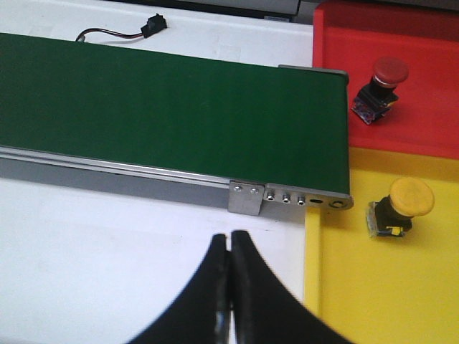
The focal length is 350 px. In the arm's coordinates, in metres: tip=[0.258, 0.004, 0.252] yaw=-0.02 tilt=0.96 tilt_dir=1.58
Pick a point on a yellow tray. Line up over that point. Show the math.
Yellow tray: pixel (358, 294)
Where the gripper would land: below the picture
Gap right in the picture ≈ 0.108 m
Gap up in the picture ≈ 0.045 m
Picture right, in the arm's axes = (cos(yaw), sin(yaw)) = (cos(-0.02), sin(-0.02)) = (1.000, -0.020)
Picture up, in the arm's axes = (-sin(yaw), cos(yaw)) = (0.020, 1.000)
Move = gap right · picture right + gap up · picture up = 0.108 · (1.000, -0.020) + 0.045 · (0.020, 1.000) = (0.109, 0.043) m
Target = tip + move = (0.258, 0.004) + (0.109, 0.043) = (0.367, 0.047) m
Distance to move = √(0.109² + 0.043²) = 0.117 m
Lined up before moving (within 0.02 m)? 0.117 ≥ 0.02, so no
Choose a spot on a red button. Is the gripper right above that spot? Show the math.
Red button: pixel (380, 90)
Where the gripper would land: below the picture
Gap right in the picture ≈ 0.165 m
Gap up in the picture ≈ 0.250 m
Picture right, in the arm's axes = (cos(yaw), sin(yaw)) = (cos(-0.02), sin(-0.02)) = (1.000, -0.020)
Picture up, in the arm's axes = (-sin(yaw), cos(yaw)) = (0.020, 1.000)
Move = gap right · picture right + gap up · picture up = 0.165 · (1.000, -0.020) + 0.250 · (0.020, 1.000) = (0.170, 0.247) m
Target = tip + move = (0.258, 0.004) + (0.170, 0.247) = (0.428, 0.251) m
Distance to move = √(0.170² + 0.247²) = 0.300 m
Lined up (within 0.02 m)? 0.300 ≥ 0.02, so no
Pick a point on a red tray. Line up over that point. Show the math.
Red tray: pixel (424, 108)
Where the gripper would land: below the picture
Gap right in the picture ≈ 0.243 m
Gap up in the picture ≈ 0.271 m
Picture right, in the arm's axes = (cos(yaw), sin(yaw)) = (cos(-0.02), sin(-0.02)) = (1.000, -0.020)
Picture up, in the arm's axes = (-sin(yaw), cos(yaw)) = (0.020, 1.000)
Move = gap right · picture right + gap up · picture up = 0.243 · (1.000, -0.020) + 0.271 · (0.020, 1.000) = (0.248, 0.266) m
Target = tip + move = (0.258, 0.004) + (0.248, 0.266) = (0.506, 0.270) m
Distance to move = √(0.248² + 0.266²) = 0.364 m
Lined up before moving (within 0.02 m)? 0.364 ≥ 0.02, so no
